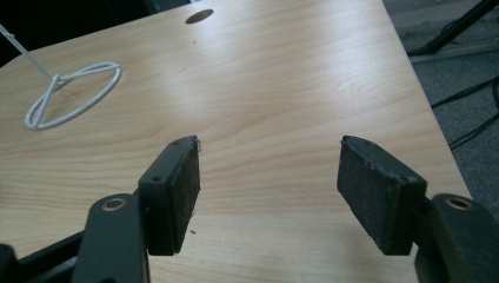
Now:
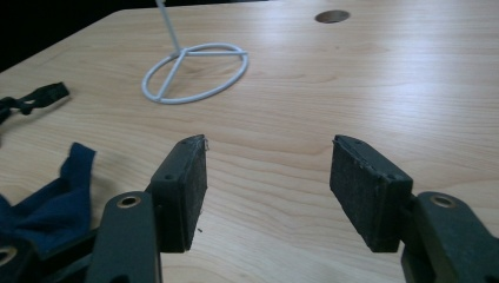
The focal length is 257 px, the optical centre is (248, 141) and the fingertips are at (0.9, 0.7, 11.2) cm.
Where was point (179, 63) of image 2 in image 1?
[51, 89]
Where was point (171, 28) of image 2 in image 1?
[40, 66]
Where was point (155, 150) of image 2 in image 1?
[27, 171]
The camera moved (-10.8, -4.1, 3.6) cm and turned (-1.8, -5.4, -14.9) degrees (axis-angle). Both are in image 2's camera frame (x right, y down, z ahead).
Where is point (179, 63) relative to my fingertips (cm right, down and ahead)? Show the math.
Match in image 1: (51, 89)
Lens distortion: small
With the camera's turn undone = (51, 89) rotated by (1.8, 5.4, 14.9) degrees = (105, 41)
Parallax in x = 105 - 179 = -74 px
Pixels from centre = 105 - 248 = -143 px
Depth = (focal length · move right - pixels from centre · move ahead) / parallax = (257 · (-10.8) - (-143) · 3.6) / (-74) = (-2775.6 - (-514.8)) / (-74) = -2260.8 / (-74) = 30.6 cm
Right of the camera = (x - centre x) · depth / focal length = (179 - 248) · 30.6 / 257 = -8.2 cm
Down from the camera = (y - centre y) · depth / focal length = (63 - 141) · 30.6 / 257 = -9.3 cm
Offset = (right, down, depth) - fingertips = (-8.2, -9.3, 30.6) - (0.9, 0.7, 11.2) = (-9.1, -10.0, 19.4) cm
Between the fingers? no
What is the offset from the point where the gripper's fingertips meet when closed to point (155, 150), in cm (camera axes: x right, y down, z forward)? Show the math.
Match in image 1: (27, 171)
Lens distortion: small
With the camera's turn undone = (27, 171) rotated by (1.8, 5.4, 14.9) degrees = (67, 110)
Parallax in x = 67 - 155 = -88 px
Pixels from centre = 67 - 248 = -181 px
Depth = (focal length · move right - pixels from centre · move ahead) / parallax = (257 · (-10.8) - (-181) · 3.6) / (-88) = (-2775.6 - (-651.6)) / (-88) = -2124 / (-88) = 24.1 cm
Right of the camera = (x - centre x) · depth / focal length = (155 - 248) · 24.1 / 257 = -8.7 cm
Down from the camera = (y - centre y) · depth / focal length = (150 - 141) · 24.1 / 257 = 0.8 cm
Offset = (right, down, depth) - fingertips = (-8.7, 0.8, 24.1) - (0.9, 0.7, 11.2) = (-9.6, 0.1, 12.9) cm
Between the fingers? no
